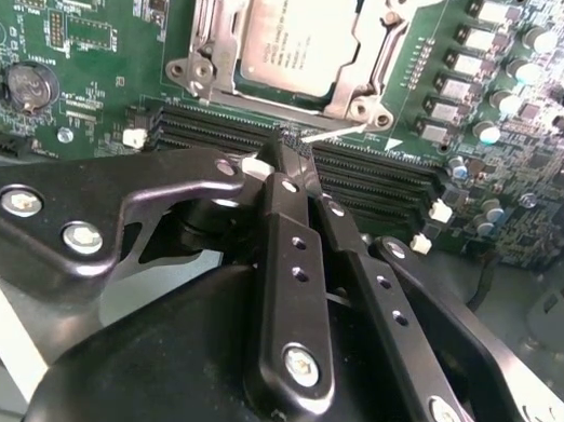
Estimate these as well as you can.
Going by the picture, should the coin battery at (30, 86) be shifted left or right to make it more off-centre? Left.
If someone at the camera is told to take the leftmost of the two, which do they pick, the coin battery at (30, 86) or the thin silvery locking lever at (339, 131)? The coin battery.
